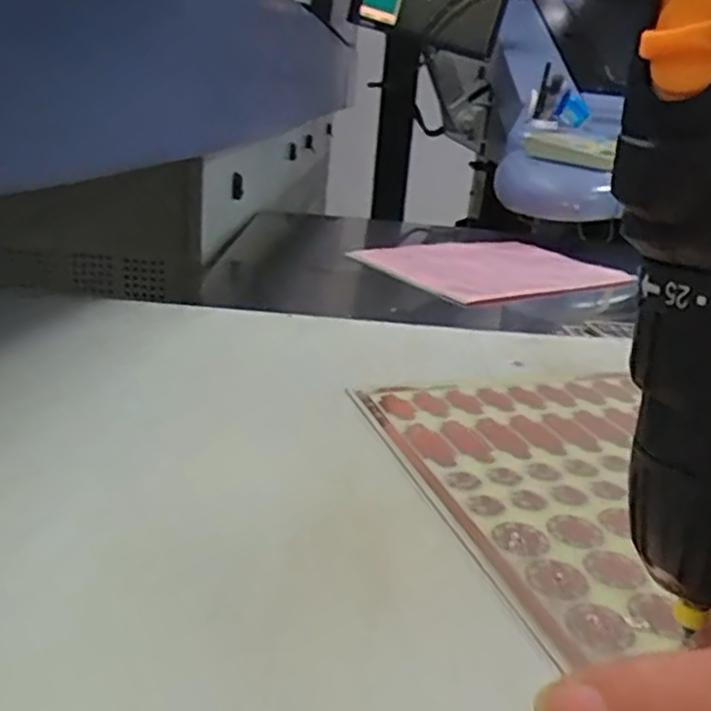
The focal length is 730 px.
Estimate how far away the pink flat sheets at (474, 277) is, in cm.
89.0
